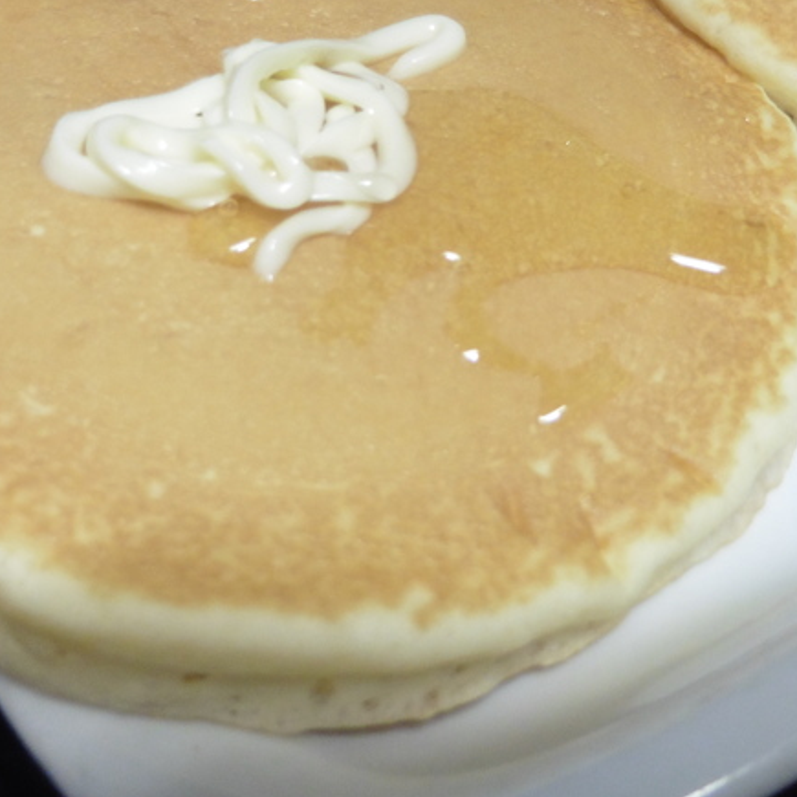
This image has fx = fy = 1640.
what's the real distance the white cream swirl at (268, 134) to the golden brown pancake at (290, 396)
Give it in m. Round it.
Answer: That's roughly 0.03m.
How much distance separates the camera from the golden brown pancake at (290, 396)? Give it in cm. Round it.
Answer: Around 17cm.
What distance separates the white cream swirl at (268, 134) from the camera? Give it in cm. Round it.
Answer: Approximately 18cm.
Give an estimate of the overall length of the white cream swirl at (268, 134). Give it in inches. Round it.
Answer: I'd guess 2in.
